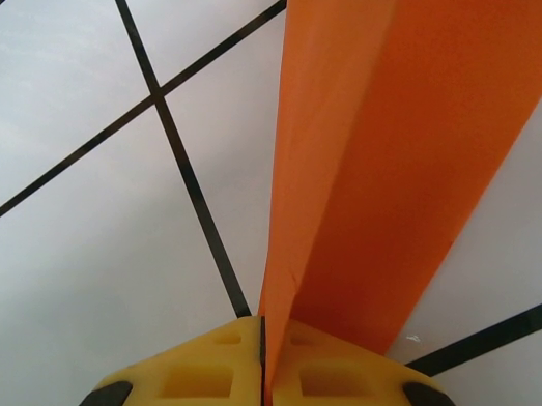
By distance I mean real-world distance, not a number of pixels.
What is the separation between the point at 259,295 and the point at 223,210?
25 millimetres

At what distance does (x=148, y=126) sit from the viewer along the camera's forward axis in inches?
5.03

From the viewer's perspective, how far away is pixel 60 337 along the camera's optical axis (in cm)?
12.4

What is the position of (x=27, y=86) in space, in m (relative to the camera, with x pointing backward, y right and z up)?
(-0.157, -0.096, 0.046)

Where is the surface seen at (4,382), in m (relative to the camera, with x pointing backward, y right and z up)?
(-0.129, -0.085, -0.057)

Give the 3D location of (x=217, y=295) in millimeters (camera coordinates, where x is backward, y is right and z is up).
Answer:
(-107, -14, -24)

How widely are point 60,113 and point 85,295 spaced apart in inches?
2.66

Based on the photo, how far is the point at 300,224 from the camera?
93mm

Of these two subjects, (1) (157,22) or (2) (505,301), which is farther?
(1) (157,22)

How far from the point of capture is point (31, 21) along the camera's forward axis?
0.541 ft

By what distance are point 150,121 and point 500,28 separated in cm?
9.7

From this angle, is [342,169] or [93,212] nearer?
[342,169]

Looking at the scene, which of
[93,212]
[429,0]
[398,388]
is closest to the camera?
[398,388]

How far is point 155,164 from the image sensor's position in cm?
12.3

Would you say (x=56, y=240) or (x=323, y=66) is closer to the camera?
(x=323, y=66)

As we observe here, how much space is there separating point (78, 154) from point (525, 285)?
0.435ft

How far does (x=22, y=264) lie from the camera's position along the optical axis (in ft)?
0.450

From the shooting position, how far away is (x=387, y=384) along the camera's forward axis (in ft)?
0.209

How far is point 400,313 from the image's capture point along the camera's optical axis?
89mm

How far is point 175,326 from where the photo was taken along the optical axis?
0.359ft

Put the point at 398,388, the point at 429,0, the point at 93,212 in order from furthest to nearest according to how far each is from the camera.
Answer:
the point at 93,212 → the point at 429,0 → the point at 398,388

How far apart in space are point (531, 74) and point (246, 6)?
0.261ft

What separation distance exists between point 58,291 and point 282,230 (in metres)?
0.079
